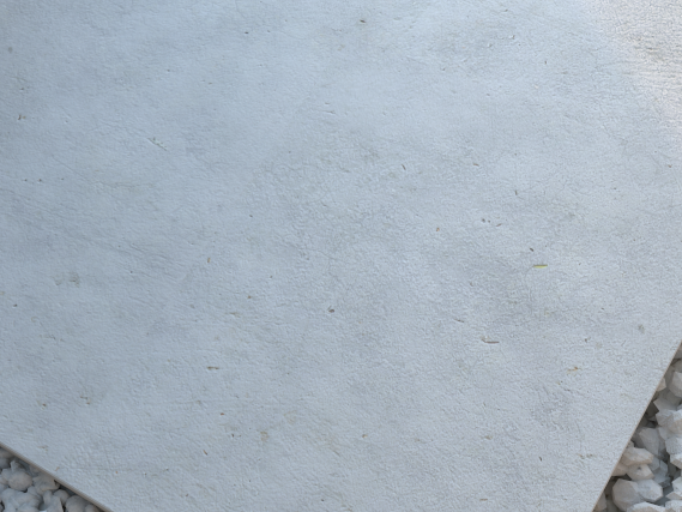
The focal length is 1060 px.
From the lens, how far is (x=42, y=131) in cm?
202

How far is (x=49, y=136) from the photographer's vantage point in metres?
2.02

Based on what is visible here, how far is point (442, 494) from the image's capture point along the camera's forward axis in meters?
1.62

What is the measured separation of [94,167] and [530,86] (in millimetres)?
804

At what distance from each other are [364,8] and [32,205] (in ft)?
2.39

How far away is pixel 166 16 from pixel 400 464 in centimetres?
102

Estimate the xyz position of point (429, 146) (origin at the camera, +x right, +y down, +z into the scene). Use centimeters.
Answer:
(15, -19, 192)

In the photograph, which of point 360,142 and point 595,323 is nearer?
point 595,323

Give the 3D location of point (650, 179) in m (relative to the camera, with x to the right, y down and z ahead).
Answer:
(0.51, -0.12, 1.84)

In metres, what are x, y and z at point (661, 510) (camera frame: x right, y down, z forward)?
(0.48, 0.39, 1.63)

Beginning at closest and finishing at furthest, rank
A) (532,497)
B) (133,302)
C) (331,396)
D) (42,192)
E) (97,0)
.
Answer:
(532,497), (331,396), (133,302), (42,192), (97,0)

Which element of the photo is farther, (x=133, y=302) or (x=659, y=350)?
(x=133, y=302)

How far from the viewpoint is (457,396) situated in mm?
1696

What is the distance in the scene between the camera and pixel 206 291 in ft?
5.99

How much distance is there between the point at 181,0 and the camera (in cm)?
213

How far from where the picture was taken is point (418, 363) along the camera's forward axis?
5.67 feet

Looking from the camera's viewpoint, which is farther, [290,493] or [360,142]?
[360,142]

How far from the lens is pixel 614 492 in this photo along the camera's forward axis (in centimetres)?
169

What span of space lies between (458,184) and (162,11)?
71 centimetres

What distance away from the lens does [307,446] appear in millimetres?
1680

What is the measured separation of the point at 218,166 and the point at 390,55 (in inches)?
14.9

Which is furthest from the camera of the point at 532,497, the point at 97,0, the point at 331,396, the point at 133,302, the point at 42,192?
the point at 97,0

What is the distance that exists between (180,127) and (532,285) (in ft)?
2.33
